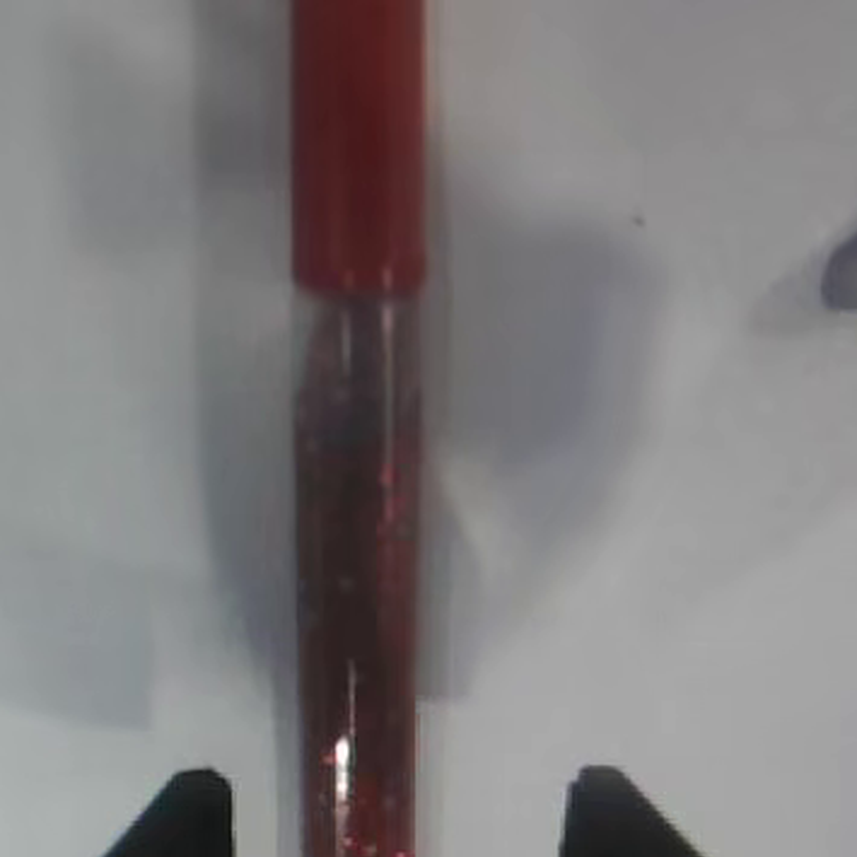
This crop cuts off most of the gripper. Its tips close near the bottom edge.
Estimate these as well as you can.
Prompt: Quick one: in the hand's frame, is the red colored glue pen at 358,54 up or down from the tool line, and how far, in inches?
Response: 3.0 inches up.

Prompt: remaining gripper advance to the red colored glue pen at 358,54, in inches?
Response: 0.7 inches.

